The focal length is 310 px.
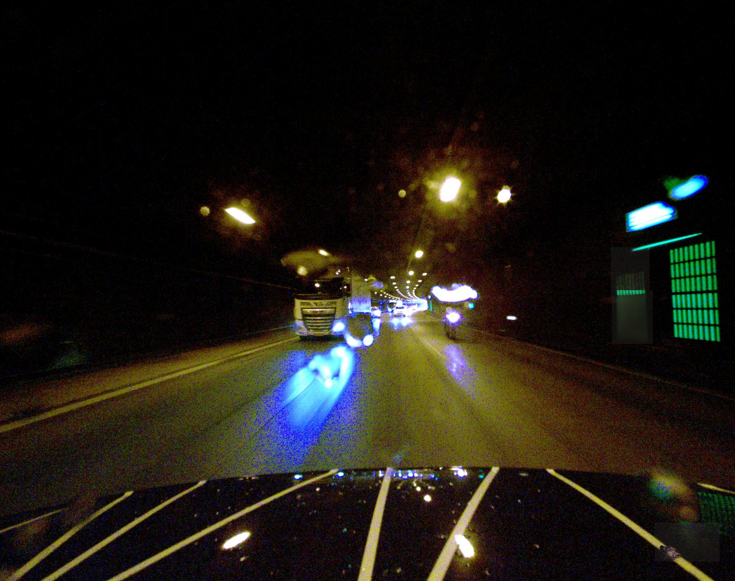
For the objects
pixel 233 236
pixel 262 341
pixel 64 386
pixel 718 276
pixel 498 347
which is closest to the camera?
pixel 718 276

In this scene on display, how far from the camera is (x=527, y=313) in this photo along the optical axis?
15.1 meters

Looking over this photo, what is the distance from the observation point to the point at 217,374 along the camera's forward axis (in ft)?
28.4

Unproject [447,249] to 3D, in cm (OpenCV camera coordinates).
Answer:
(525, -266, 2022)

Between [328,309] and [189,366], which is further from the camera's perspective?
[328,309]

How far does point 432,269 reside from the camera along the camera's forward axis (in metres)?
31.2

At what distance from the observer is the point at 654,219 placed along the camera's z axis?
7151mm

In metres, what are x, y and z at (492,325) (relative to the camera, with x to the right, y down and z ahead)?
(8.00, 2.25, 19.20)

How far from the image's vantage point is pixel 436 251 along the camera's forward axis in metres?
20.9

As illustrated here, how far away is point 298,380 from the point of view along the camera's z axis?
745 cm

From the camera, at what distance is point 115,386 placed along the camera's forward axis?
768 centimetres

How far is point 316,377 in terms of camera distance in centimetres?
766

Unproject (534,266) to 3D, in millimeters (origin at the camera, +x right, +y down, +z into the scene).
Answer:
(7827, -1117, 14179)

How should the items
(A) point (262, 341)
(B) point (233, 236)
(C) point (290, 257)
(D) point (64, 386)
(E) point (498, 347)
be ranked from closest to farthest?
(D) point (64, 386) → (E) point (498, 347) → (B) point (233, 236) → (A) point (262, 341) → (C) point (290, 257)

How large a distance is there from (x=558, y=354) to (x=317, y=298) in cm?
1054

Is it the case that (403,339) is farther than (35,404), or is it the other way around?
(403,339)

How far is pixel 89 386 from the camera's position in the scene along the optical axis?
7892 mm

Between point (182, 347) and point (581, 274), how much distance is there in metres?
16.4

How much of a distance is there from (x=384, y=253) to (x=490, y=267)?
732 centimetres

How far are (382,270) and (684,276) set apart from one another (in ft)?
75.7

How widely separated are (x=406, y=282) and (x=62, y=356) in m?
38.4

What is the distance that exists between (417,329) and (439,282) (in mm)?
27093

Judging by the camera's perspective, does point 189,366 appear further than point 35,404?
Yes
